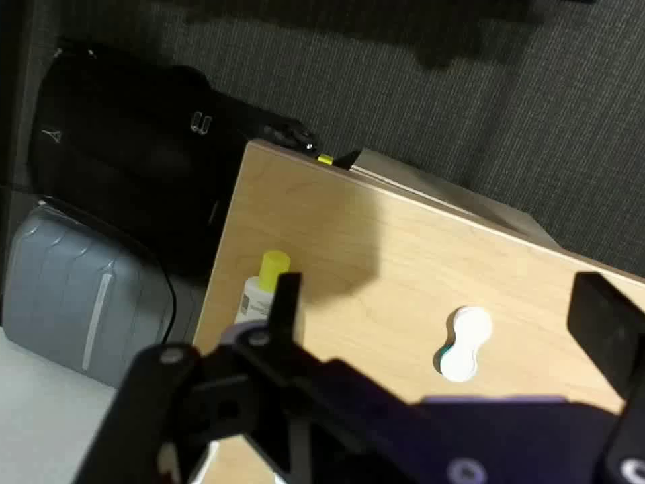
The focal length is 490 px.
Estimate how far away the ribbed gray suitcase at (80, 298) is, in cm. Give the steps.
Actual span ~ 37.3 cm
Edge pixels: (8, 262), (160, 338)
Span in pixels = sqrt((160 - 8)**2 + (338 - 262)**2) = 170 px
Distance = focal length * actual span / span in pixels = 490 * 37.3 / 170 = 107.5 cm
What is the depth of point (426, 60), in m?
1.063
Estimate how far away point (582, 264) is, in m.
0.382
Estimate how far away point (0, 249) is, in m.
1.250
